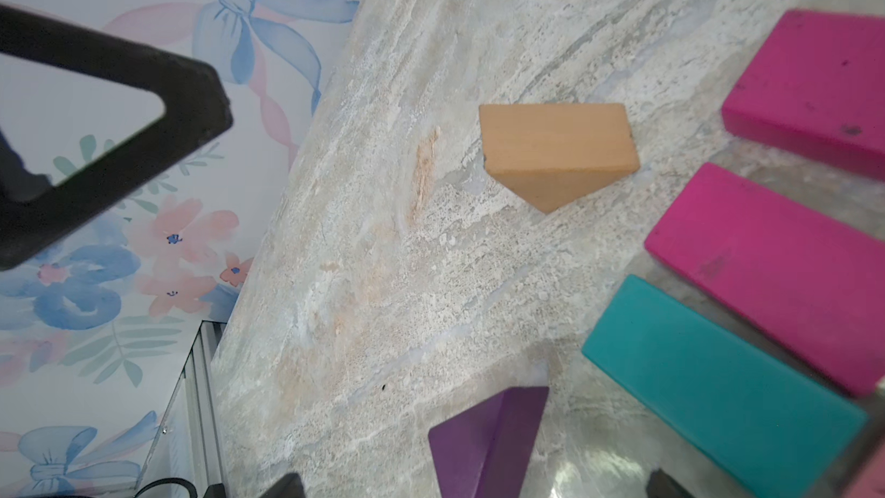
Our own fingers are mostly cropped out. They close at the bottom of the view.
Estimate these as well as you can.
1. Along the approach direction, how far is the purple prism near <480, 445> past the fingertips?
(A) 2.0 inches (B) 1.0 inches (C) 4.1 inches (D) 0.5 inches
B
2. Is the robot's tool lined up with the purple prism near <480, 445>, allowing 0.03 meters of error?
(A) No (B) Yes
B
